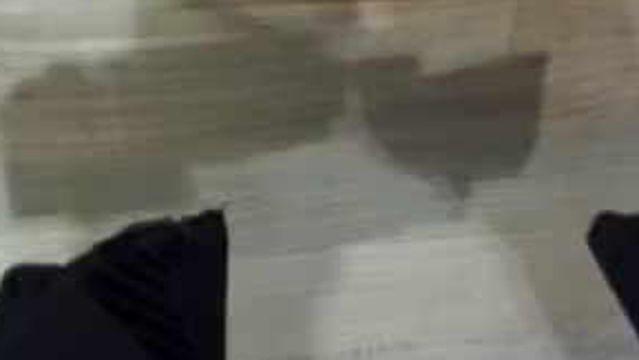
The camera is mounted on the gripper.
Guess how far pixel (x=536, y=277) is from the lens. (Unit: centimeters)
Roughly 33.7 centimeters

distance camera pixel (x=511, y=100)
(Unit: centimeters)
Roughly 30.1 centimeters

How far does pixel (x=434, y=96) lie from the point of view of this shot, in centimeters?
Roughly 29.1 centimeters

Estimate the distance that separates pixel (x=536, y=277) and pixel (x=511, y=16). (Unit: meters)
Roughly 0.109 meters

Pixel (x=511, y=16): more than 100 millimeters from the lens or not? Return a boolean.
True

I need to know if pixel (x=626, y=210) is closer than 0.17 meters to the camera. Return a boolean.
False

